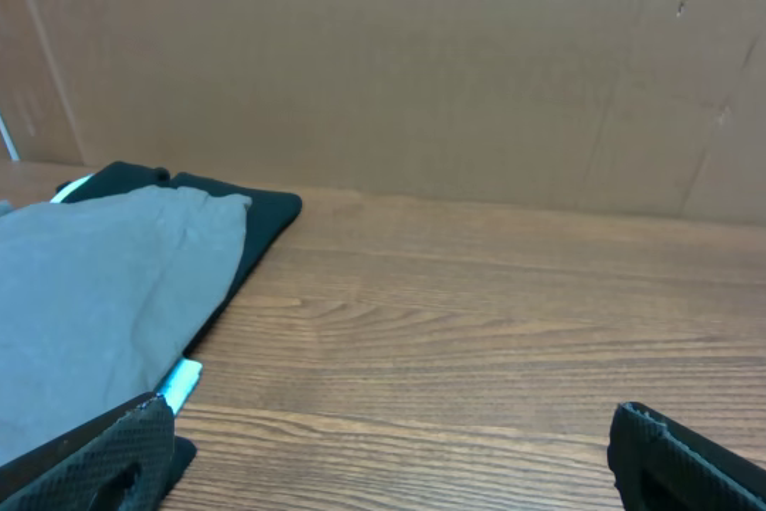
From this vantage point, how far off is the black garment @ (274, 210)?
1) 50.4 centimetres 2) 24.5 centimetres
1)
Is the grey cloth @ (85, 283) inside 20 centimetres of the manipulator's finger tips?
1) No 2) Yes
1)
If you want to line up with the black garment @ (274, 210), is it a left or a right move?
1) left 2) right
1)
